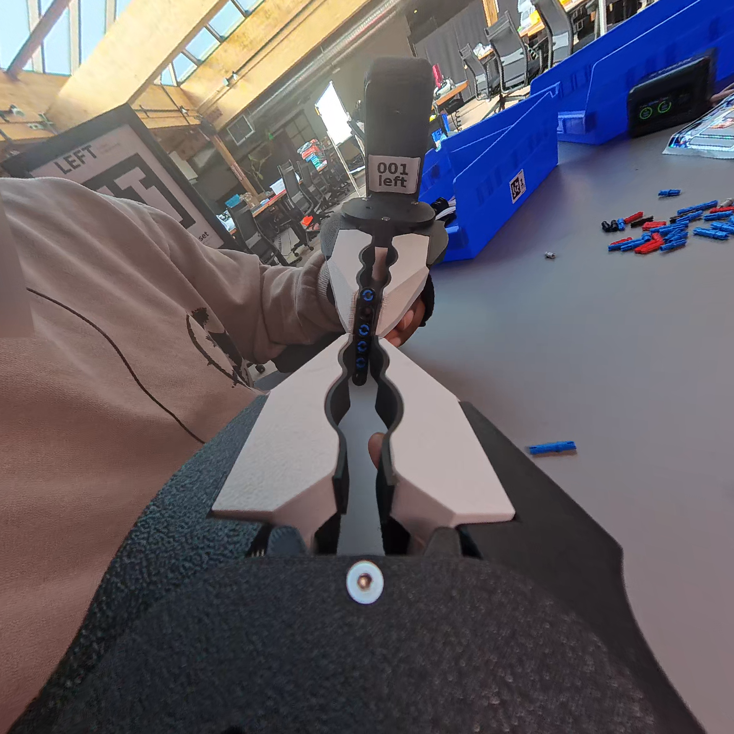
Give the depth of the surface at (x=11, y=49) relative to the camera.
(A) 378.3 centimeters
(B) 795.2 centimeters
(A) 378.3 centimeters

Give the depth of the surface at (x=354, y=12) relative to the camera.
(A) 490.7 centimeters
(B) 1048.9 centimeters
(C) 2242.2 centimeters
(A) 490.7 centimeters

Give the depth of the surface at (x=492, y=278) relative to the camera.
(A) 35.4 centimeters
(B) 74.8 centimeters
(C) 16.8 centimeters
(A) 35.4 centimeters

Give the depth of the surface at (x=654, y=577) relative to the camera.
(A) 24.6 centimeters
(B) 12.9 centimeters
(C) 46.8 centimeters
(B) 12.9 centimeters

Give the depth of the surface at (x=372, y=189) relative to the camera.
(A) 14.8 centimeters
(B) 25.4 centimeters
(B) 25.4 centimeters

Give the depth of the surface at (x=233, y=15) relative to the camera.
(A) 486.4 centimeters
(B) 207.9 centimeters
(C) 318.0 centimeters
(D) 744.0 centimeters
(A) 486.4 centimeters

